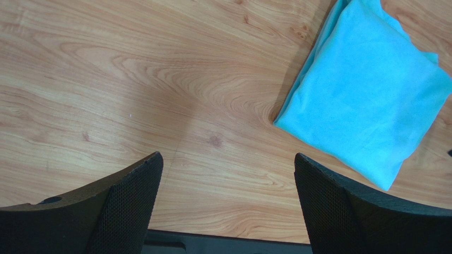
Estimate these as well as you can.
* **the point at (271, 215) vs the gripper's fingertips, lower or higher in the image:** lower
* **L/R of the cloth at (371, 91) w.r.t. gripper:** right
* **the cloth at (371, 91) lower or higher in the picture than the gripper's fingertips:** higher
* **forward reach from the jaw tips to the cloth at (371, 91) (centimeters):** 14.8
